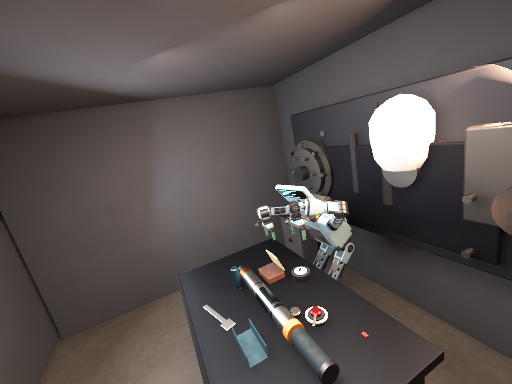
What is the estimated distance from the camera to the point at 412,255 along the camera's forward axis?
85.49 inches

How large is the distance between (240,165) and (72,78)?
6.853ft

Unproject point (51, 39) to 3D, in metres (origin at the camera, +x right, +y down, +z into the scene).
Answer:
(-0.946, -0.706, 1.097)

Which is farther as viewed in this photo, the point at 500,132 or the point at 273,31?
the point at 273,31

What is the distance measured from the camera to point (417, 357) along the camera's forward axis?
1056mm

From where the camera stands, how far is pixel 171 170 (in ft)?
9.887

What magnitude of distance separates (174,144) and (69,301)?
7.226ft

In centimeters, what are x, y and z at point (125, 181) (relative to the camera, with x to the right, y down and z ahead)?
(-155.0, -12.5, 281.5)

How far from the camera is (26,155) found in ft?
7.902

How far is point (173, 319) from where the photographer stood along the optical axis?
275.1cm

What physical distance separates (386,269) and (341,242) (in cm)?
84.9

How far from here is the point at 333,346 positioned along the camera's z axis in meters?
1.183

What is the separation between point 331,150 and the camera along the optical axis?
227.9 cm

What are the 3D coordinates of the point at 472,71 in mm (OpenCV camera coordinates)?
(1141, -635, 1249)

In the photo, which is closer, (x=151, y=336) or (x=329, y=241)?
(x=329, y=241)

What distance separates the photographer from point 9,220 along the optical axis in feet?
7.962

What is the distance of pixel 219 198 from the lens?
3.335 m

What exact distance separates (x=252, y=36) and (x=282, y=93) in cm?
184.0

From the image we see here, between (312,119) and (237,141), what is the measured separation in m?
1.202

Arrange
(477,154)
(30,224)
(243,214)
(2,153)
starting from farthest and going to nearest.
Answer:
1. (243,214)
2. (30,224)
3. (2,153)
4. (477,154)

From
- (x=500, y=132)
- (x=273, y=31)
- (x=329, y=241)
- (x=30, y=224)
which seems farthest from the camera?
(x=30, y=224)

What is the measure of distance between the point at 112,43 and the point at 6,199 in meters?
2.270

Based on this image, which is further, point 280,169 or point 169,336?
point 280,169
